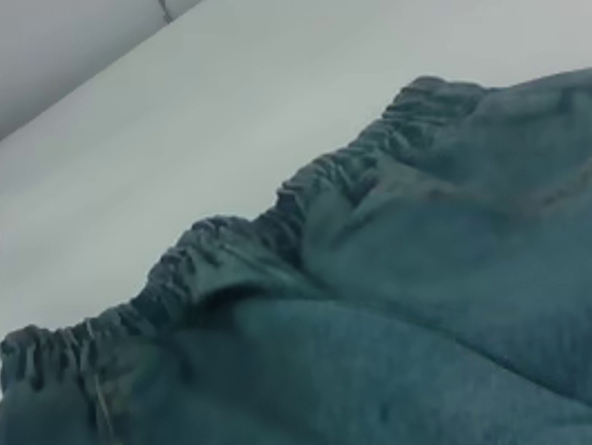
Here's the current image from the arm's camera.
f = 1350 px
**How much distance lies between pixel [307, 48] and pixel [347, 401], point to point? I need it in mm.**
Straight line: 332 mm.

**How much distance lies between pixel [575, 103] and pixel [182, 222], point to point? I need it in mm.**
Straight line: 204 mm.

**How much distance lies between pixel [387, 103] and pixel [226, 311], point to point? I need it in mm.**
Straight line: 159 mm.

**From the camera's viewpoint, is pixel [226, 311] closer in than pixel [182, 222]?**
Yes

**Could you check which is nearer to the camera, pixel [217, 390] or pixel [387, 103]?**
That would be pixel [217, 390].

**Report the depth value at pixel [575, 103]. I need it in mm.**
516 mm.

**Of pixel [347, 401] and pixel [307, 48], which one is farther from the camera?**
Pixel [307, 48] is farther.

